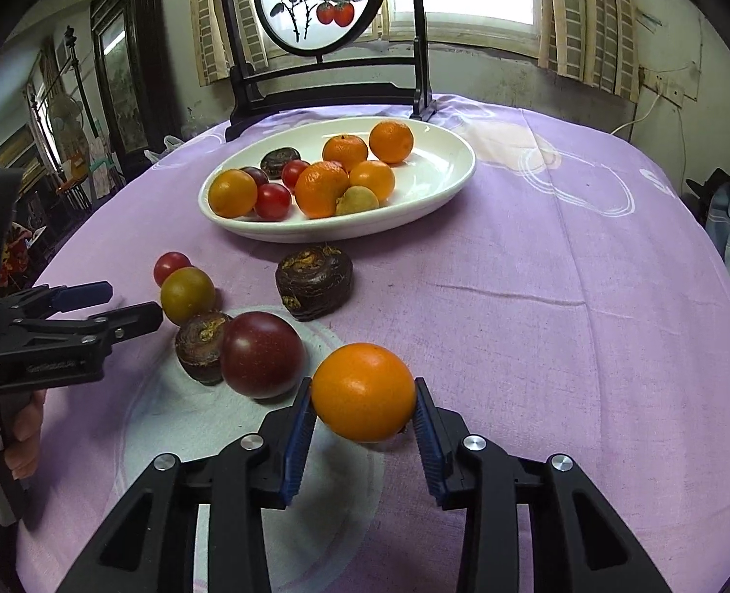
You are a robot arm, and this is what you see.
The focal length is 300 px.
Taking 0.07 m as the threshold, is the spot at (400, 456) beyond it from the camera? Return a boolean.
true
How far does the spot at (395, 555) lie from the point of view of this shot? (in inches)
3.4 in
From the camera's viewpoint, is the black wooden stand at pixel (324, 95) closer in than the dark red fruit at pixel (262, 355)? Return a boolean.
false
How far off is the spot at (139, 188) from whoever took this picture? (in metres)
0.361 m
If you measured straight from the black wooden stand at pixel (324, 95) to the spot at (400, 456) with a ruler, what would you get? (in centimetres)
53.2 cm
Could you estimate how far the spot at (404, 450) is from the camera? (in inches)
4.6 in
